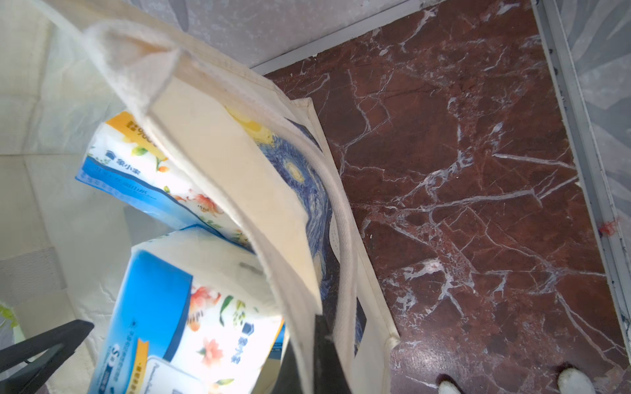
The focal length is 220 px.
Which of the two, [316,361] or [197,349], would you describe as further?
[197,349]

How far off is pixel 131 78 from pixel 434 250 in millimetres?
345

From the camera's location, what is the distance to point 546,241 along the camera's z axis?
27.3cm

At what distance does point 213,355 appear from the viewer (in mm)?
120

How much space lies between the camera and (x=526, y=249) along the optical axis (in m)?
0.278

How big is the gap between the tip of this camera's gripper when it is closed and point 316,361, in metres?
0.026

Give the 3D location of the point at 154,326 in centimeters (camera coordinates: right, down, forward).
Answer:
(-8.5, 6.5, 12.1)

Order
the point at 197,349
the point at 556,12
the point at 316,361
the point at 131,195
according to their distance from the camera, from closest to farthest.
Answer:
the point at 316,361, the point at 197,349, the point at 131,195, the point at 556,12

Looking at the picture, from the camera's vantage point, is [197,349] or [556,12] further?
[556,12]

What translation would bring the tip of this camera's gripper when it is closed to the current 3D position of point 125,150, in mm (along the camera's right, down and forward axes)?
(-108, -77, 34)

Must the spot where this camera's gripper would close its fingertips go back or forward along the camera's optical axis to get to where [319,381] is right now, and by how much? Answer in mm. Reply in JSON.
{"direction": "back", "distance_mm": 33}

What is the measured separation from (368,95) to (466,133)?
143mm

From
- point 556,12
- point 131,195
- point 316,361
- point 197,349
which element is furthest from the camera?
point 556,12

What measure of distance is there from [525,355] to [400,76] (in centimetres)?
37.7

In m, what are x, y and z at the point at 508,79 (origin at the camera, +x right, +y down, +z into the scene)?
(0.259, -0.144, 0.287)

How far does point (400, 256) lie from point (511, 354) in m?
0.169

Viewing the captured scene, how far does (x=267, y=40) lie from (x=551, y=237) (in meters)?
0.474

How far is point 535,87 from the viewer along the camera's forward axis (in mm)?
279

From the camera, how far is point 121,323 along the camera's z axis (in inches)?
4.89

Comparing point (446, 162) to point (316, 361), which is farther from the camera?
point (446, 162)

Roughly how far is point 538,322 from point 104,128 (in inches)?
18.24

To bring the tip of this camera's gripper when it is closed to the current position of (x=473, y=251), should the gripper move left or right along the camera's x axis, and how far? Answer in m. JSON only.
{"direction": "right", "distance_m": 0.217}

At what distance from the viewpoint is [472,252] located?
29.4 cm

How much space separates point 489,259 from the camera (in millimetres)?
288

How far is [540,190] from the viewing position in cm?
27.5

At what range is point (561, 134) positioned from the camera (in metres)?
0.271

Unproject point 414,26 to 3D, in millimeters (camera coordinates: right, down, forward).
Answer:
(152, -231, 319)
